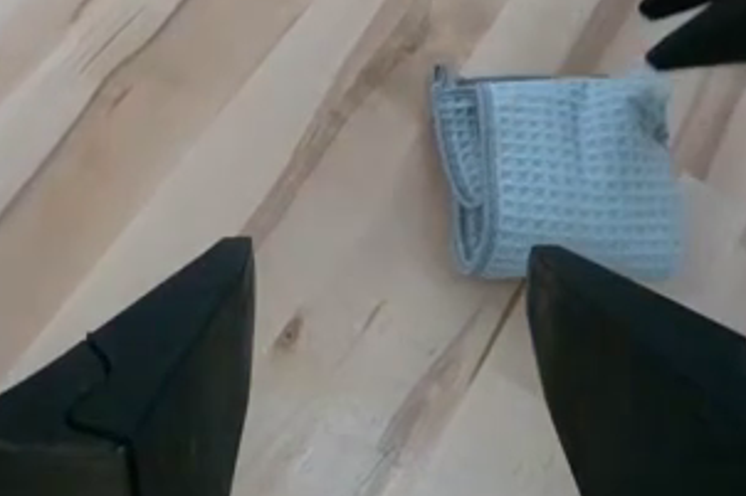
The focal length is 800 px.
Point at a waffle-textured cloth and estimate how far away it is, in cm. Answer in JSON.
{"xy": [552, 141], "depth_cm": 37.1}
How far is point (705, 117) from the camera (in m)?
0.45
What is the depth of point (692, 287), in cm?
41.5
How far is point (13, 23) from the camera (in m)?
0.41
